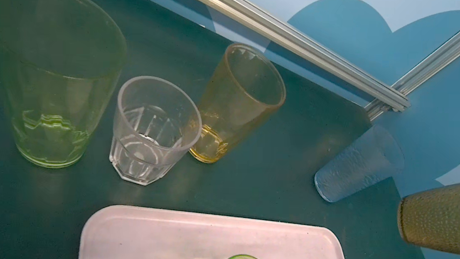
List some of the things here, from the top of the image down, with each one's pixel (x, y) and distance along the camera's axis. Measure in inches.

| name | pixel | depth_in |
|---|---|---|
| clear plastic cup | [156, 122] | 12.1 |
| clear plastic cup | [375, 156] | 16.8 |

